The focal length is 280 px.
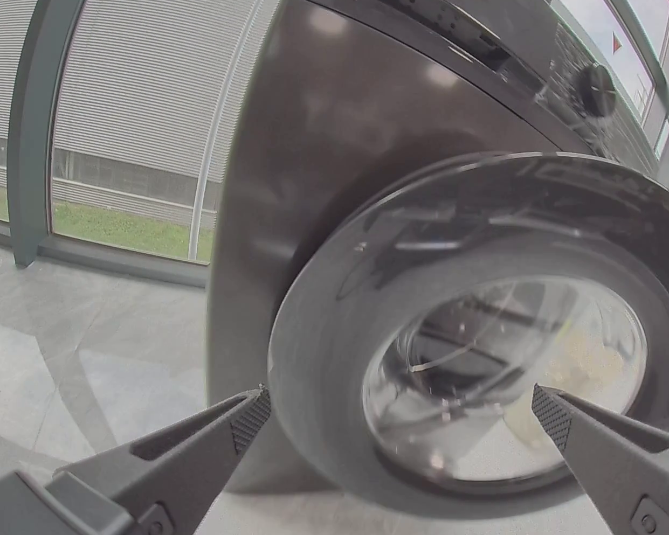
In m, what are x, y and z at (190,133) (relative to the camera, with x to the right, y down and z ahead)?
(-0.464, -0.402, 0.793)

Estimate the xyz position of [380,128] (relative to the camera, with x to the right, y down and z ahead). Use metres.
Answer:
(0.030, -0.099, 0.184)

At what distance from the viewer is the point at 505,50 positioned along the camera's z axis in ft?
0.490

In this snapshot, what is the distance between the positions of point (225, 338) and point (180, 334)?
0.646 metres

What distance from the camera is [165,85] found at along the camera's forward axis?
70.4 cm

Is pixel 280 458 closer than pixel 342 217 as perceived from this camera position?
No

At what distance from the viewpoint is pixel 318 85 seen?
164 millimetres

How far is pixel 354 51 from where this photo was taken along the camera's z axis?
15.4 centimetres

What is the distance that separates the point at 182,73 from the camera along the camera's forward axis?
0.697 m

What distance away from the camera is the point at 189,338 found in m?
0.780

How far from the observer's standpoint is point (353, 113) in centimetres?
17.7

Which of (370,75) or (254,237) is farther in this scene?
(254,237)

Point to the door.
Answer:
(494, 332)

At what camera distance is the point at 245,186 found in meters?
0.194

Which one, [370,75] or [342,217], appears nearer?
[370,75]

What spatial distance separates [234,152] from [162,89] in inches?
33.05

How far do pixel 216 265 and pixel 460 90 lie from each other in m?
0.232

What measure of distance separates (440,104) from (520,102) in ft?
0.260
